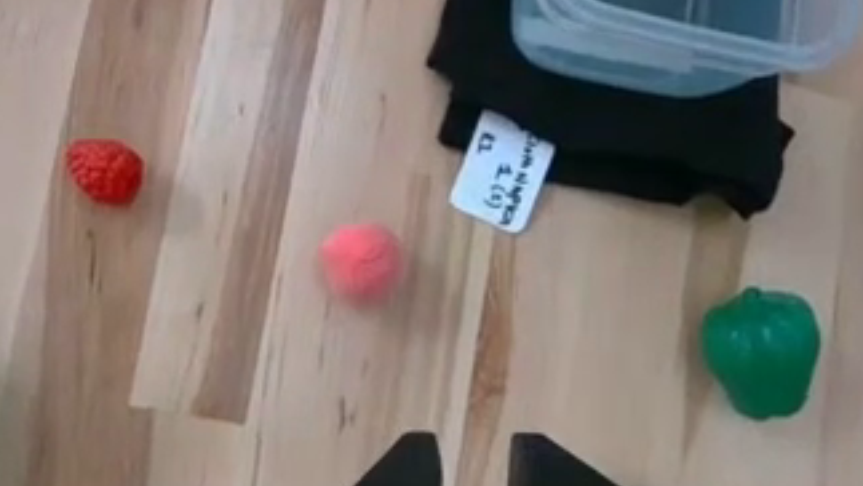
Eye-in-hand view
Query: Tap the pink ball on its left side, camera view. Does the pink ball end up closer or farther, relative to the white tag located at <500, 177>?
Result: Closer.
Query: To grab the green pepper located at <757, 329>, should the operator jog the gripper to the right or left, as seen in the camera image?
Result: Right.
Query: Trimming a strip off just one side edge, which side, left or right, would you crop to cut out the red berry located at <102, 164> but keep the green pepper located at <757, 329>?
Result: Left.
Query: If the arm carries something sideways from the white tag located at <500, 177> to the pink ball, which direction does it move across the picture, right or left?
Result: Left.
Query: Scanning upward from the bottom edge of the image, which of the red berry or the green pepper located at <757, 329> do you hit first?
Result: The green pepper.
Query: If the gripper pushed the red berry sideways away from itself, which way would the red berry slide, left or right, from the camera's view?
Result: Left.
